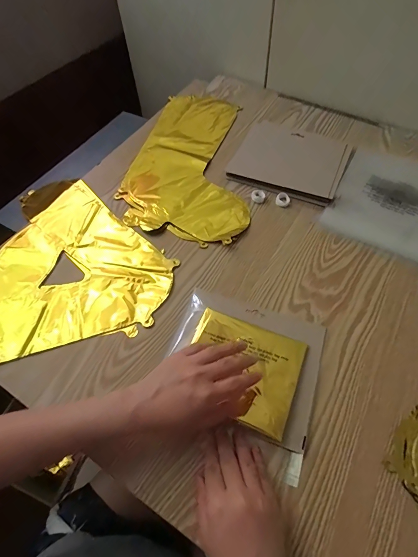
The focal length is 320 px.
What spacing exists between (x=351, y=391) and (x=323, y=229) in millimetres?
264

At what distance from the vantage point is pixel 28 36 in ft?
3.125

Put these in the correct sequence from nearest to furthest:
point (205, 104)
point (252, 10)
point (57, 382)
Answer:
point (57, 382) → point (205, 104) → point (252, 10)

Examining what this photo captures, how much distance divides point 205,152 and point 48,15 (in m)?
0.767

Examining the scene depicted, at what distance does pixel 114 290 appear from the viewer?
481mm

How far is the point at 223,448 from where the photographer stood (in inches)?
13.76

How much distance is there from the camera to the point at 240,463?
32.9cm

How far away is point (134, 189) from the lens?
59.6cm

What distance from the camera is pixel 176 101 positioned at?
749 millimetres

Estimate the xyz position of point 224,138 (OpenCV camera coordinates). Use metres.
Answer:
(0.033, -0.297, 0.684)

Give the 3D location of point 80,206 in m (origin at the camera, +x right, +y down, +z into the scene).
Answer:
(-0.233, -0.129, 0.583)

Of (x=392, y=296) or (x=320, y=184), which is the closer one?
(x=392, y=296)

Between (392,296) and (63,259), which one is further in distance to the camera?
(63,259)

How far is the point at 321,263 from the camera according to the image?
50.3 centimetres

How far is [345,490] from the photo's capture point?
340 millimetres

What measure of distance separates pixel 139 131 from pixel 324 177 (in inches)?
15.98

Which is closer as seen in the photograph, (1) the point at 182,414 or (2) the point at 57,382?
(1) the point at 182,414

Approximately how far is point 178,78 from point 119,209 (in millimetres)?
795

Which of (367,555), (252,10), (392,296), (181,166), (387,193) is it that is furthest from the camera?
(252,10)

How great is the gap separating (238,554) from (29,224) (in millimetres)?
550

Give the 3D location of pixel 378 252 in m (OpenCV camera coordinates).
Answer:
(0.269, -0.041, 0.511)

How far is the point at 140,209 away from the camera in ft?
1.872

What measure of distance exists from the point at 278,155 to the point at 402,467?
52.5 centimetres
